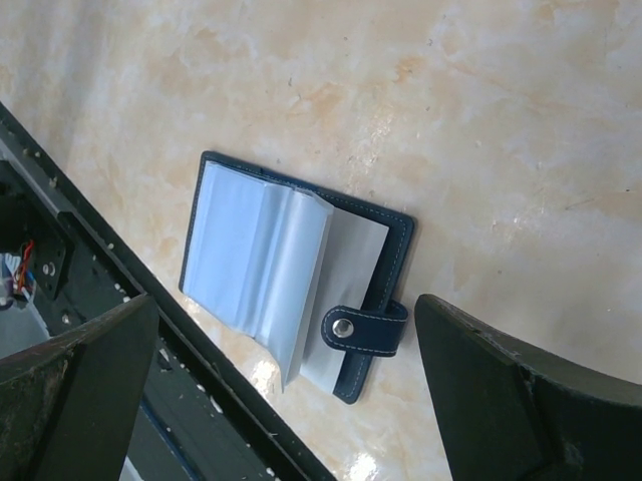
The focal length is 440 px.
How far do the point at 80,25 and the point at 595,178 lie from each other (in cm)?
43.1

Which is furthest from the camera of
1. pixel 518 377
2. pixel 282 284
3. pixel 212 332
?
pixel 212 332

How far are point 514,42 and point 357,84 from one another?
75mm

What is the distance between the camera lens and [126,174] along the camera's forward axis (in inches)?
13.90

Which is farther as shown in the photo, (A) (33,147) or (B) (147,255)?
(A) (33,147)

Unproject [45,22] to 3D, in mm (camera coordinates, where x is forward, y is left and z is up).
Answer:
(428, 284, 225)

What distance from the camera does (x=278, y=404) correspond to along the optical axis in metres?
0.267

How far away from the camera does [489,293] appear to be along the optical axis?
7.64 inches

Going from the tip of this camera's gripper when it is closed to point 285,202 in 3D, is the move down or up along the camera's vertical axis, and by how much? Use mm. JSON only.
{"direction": "up", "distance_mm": 43}

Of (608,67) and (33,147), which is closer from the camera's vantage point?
(608,67)

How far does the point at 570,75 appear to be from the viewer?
17.4 centimetres

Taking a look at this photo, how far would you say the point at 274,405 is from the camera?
26.9 cm

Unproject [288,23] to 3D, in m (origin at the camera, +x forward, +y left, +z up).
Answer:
(0.252, 0.019, 0.126)

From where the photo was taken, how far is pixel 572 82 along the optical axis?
0.174m

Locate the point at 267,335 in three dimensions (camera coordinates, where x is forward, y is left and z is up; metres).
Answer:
(0.255, 0.032, -0.056)

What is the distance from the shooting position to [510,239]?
7.42 inches

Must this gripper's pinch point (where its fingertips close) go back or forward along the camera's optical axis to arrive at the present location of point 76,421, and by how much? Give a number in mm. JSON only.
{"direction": "back", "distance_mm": 59}

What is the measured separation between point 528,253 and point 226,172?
17.8 centimetres

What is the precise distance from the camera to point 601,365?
0.171m

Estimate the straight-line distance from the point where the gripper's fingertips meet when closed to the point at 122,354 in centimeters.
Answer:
5.5

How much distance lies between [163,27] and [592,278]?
320 mm

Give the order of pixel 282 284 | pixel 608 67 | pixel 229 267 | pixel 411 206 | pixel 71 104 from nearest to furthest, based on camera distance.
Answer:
1. pixel 608 67
2. pixel 411 206
3. pixel 282 284
4. pixel 229 267
5. pixel 71 104

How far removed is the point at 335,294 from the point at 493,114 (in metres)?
0.113

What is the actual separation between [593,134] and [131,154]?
31.6 centimetres

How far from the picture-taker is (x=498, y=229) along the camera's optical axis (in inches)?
7.52

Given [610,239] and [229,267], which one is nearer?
[610,239]

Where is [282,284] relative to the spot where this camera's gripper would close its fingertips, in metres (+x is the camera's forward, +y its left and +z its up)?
(0.090, 0.009, -0.003)
